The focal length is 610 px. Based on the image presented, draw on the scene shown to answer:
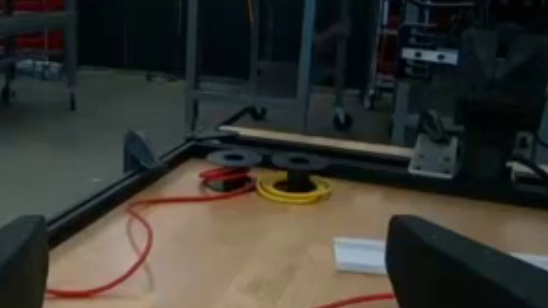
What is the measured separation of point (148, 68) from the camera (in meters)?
4.95

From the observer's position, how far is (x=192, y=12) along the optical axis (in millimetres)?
2895

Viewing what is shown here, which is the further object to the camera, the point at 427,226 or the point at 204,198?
the point at 204,198

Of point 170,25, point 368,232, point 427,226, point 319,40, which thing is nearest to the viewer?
point 427,226

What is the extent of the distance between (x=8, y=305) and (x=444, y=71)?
0.64 meters

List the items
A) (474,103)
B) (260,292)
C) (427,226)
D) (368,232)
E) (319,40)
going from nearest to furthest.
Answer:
(427,226) < (260,292) < (368,232) < (474,103) < (319,40)

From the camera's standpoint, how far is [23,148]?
3.18m

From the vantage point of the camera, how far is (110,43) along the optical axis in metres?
4.91

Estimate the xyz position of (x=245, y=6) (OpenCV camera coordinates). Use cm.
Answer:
(-19.3, -93.4, 383.4)

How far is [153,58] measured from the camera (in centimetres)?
481.1

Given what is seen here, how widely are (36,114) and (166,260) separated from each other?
3.60 meters

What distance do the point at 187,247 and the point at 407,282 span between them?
1.573 feet

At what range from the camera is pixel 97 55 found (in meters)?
4.98

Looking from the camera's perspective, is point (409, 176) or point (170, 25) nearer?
point (409, 176)

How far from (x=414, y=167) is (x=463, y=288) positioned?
0.70 meters

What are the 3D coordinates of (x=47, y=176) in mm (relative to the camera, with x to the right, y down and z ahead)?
(-1096, 111, 2798)

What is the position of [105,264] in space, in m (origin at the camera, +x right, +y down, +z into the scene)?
(-0.150, 0.098, 0.523)

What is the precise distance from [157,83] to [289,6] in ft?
5.13

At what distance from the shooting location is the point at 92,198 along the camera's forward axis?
2.073 feet

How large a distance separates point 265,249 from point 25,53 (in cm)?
398.0

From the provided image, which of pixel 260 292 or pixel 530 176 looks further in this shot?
pixel 530 176

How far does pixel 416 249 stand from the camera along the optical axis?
0.10 meters

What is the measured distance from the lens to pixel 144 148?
744mm
